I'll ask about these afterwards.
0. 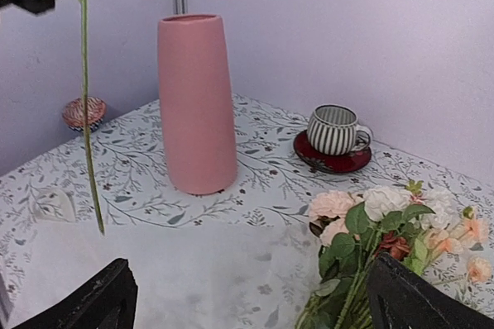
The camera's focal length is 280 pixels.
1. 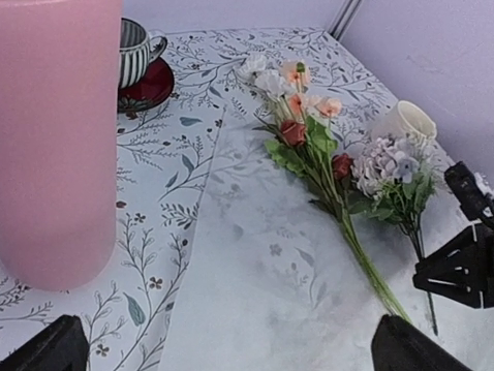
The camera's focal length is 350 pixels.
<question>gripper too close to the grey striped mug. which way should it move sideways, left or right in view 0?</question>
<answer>Left.</answer>
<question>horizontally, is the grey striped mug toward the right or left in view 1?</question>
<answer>Left.</answer>
